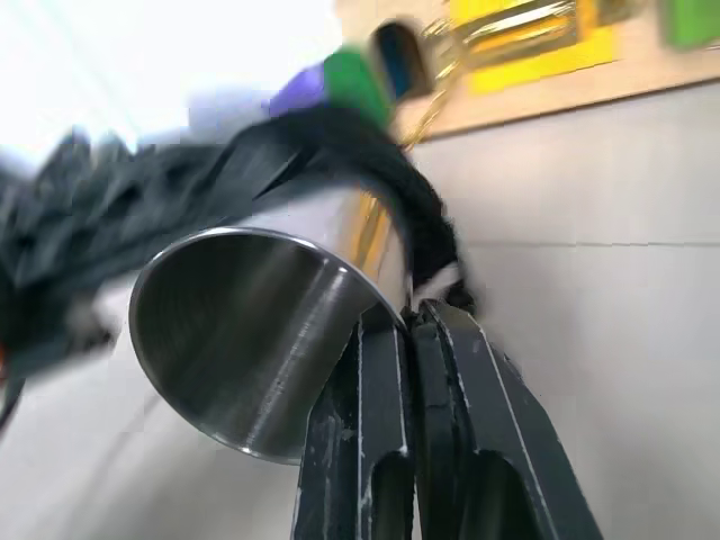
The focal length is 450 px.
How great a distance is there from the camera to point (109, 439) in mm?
259

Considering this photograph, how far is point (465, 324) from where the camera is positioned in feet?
0.250

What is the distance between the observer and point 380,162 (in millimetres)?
118

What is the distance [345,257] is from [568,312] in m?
0.148

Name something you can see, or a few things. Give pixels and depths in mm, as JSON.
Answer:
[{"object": "metal cup", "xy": [243, 338], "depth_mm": 120}]

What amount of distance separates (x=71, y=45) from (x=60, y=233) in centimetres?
89.0

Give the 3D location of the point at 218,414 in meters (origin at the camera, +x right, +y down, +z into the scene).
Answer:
(-0.035, 0.036, 0.111)

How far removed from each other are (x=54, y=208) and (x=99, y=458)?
0.649 ft

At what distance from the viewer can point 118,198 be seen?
0.113 meters

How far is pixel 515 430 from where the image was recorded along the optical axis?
59 millimetres

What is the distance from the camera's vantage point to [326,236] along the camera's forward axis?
79mm

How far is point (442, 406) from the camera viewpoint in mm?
63

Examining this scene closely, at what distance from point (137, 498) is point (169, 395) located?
5.98 inches

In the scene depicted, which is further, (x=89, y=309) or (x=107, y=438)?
(x=107, y=438)

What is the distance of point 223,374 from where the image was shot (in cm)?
11.4

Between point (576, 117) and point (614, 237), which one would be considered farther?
point (576, 117)

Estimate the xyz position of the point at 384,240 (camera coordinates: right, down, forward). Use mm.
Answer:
(6, -6, 94)

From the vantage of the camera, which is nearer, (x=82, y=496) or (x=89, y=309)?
(x=89, y=309)
